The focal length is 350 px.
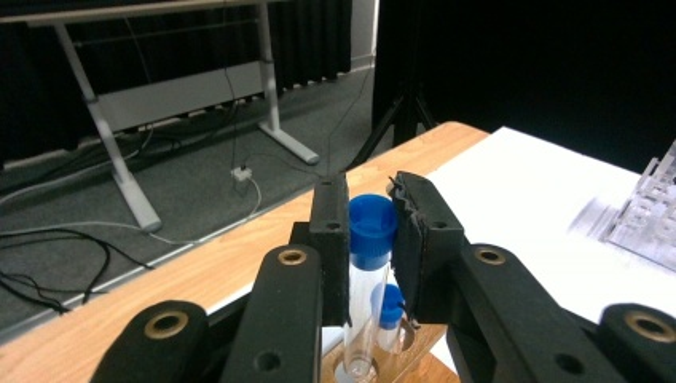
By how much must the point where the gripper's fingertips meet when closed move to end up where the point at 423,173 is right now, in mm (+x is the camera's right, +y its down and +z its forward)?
(116, -35, 396)

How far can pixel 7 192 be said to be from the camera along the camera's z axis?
1.46 meters

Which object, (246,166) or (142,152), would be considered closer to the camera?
(246,166)

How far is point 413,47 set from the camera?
4.373ft

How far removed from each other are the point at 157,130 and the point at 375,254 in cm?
212.2

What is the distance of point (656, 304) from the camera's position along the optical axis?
0.31m

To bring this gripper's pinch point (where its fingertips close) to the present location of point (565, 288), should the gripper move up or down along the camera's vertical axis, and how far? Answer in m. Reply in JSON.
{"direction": "down", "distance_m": 0.082}

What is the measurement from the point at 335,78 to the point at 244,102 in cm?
73.5

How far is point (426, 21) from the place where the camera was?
1288 mm

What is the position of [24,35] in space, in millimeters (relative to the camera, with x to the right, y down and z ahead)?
(-1311, -654, 1442)

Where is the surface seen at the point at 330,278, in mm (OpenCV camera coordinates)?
(-2, 20, 80)

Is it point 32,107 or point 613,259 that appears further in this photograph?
point 32,107

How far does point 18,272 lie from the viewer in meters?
1.13

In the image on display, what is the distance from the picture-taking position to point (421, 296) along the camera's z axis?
80 mm

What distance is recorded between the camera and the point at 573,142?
0.99 m

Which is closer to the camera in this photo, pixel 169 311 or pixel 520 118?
pixel 169 311

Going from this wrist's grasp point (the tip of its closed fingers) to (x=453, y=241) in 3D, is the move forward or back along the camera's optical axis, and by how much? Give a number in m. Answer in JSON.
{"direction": "back", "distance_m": 0.039}

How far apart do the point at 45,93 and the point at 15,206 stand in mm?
528

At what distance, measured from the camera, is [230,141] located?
1.83 m

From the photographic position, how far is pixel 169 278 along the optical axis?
35.0 cm

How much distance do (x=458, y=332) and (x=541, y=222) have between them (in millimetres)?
381

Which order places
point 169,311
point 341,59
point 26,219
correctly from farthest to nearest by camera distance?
point 341,59 → point 26,219 → point 169,311

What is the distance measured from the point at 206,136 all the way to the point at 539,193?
69.61 inches

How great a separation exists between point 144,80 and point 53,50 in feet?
1.18

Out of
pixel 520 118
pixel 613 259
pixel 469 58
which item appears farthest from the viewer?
pixel 469 58

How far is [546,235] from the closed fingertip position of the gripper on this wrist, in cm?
34.6

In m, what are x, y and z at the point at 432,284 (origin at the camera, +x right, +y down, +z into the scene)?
(0.022, 0.021, 0.079)
